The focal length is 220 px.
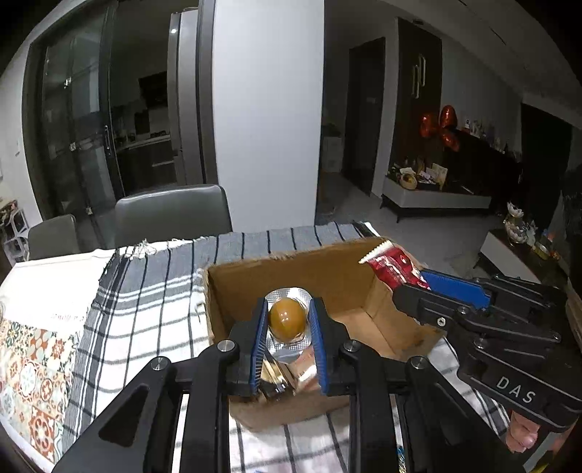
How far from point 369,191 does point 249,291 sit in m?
2.799

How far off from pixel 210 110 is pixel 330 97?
2.670m

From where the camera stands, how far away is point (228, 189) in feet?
4.163

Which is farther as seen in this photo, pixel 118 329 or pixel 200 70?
pixel 200 70

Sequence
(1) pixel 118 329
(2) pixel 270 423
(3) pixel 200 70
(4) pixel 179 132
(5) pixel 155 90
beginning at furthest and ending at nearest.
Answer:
1. (5) pixel 155 90
2. (4) pixel 179 132
3. (3) pixel 200 70
4. (1) pixel 118 329
5. (2) pixel 270 423

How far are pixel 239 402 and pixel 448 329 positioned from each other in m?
0.134

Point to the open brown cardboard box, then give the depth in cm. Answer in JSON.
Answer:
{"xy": [291, 277], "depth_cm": 26.2}

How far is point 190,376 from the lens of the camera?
0.209 ft

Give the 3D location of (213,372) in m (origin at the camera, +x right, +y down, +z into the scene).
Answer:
(-0.025, 0.042, 0.063)

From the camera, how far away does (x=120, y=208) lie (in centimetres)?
51.7

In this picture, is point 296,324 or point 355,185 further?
point 355,185

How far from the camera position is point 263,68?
2.907 ft

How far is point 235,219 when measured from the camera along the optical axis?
4.593 ft

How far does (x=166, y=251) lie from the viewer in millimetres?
495

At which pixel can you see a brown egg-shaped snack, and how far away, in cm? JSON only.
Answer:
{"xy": [287, 317], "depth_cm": 11.5}

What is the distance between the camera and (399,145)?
203.1 centimetres

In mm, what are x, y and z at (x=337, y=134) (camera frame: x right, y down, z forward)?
(762, -1783, 3139)

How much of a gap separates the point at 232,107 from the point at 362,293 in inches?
44.16

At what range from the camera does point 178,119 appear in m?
1.147
